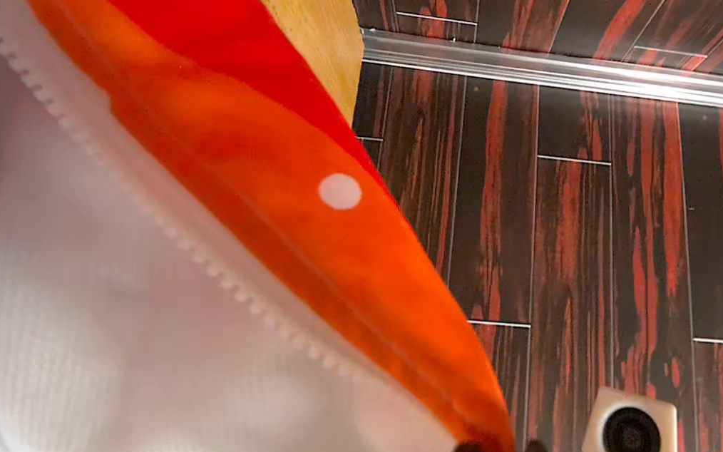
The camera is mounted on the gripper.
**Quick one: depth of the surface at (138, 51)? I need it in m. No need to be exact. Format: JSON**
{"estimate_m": 0.13}

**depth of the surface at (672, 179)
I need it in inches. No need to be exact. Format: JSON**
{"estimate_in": 24}

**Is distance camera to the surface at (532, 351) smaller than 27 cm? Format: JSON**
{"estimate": false}

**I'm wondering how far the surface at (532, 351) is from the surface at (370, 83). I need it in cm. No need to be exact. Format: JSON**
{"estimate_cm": 42}

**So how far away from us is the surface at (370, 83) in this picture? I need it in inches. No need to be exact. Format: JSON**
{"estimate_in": 28}

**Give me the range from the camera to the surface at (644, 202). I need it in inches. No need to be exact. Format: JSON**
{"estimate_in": 24}

